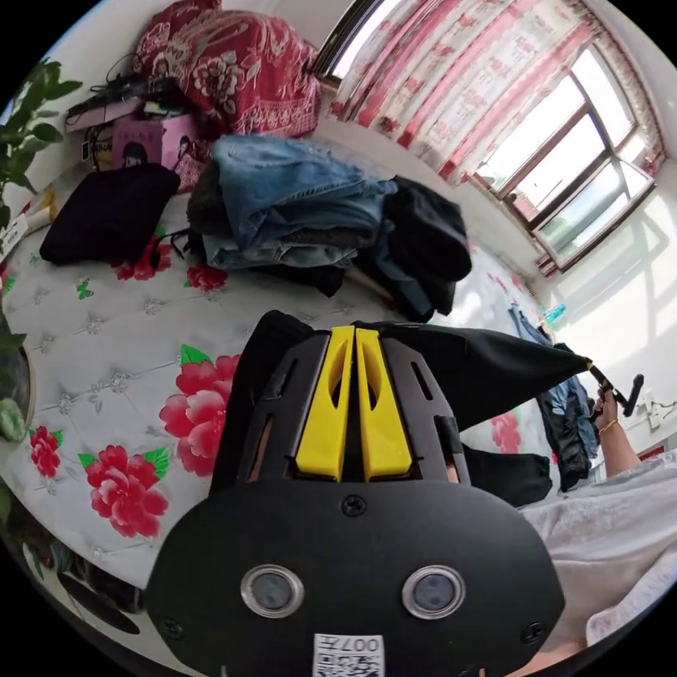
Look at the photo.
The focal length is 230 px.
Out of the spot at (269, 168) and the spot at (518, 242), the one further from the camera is the spot at (518, 242).
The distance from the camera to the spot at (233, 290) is 379 mm.
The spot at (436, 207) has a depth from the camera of 451 mm.
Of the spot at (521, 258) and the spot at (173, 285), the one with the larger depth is the spot at (521, 258).
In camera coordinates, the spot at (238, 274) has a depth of 399 mm.
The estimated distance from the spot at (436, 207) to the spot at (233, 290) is 477 mm.
